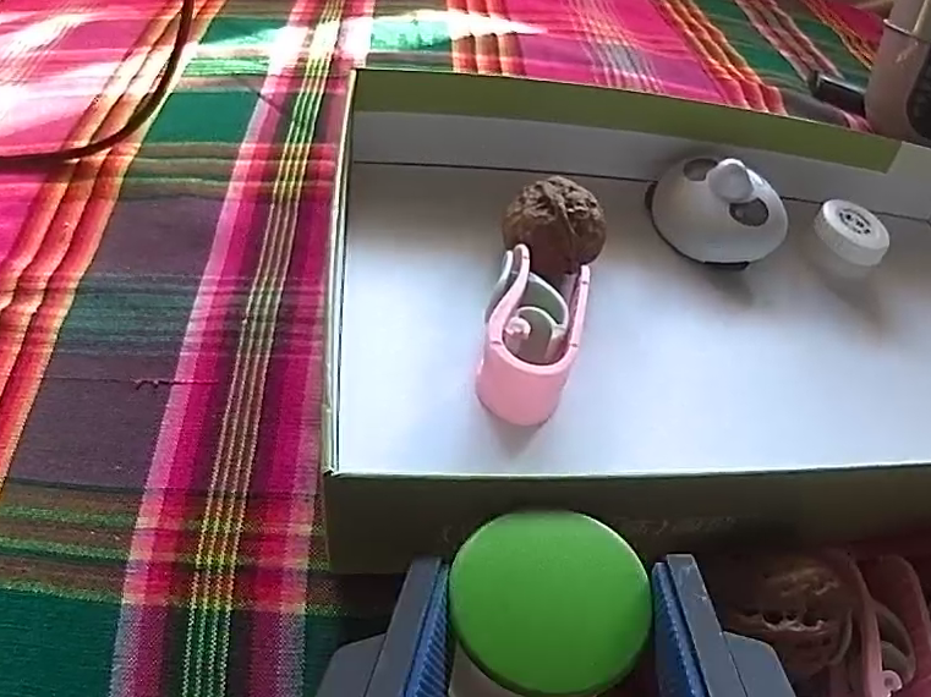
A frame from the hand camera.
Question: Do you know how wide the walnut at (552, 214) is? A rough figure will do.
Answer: 3 cm

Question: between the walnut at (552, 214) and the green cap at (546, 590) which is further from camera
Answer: the walnut

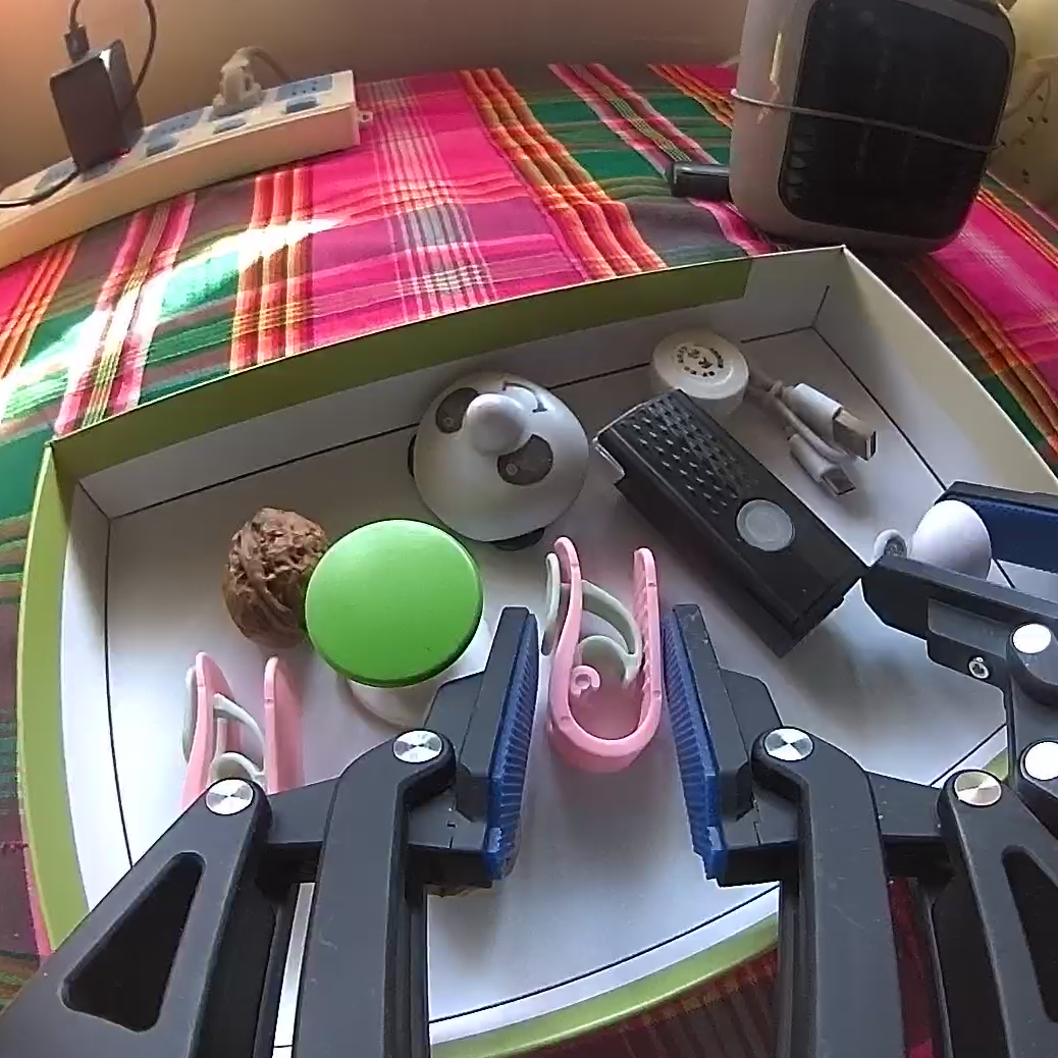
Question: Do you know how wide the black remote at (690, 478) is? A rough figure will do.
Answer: 3 cm

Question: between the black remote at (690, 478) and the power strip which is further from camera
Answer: the power strip

